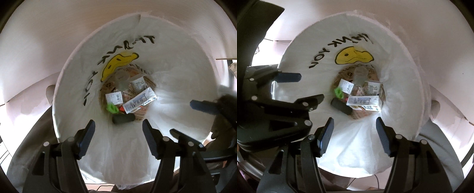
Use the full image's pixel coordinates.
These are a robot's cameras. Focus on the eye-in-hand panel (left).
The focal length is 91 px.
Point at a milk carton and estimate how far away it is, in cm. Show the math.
Pixel: (139, 101)
Edges: (124, 109), (154, 92)
Size in pixels = √((154 - 124)² + (109 - 92)²) = 34 px
Real size ≈ 11.9 cm
Distance from the camera = focal length × real size / size in pixels = 91 × 11.9 / 34 = 31.9 cm
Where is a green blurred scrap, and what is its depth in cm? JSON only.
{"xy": [111, 108], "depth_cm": 31.0}
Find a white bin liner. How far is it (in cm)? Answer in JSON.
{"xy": [170, 62], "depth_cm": 14.1}
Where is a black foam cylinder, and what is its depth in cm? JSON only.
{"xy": [123, 118], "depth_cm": 30.9}
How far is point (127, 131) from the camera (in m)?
0.268
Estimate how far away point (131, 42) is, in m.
0.112
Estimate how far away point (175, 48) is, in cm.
10.1
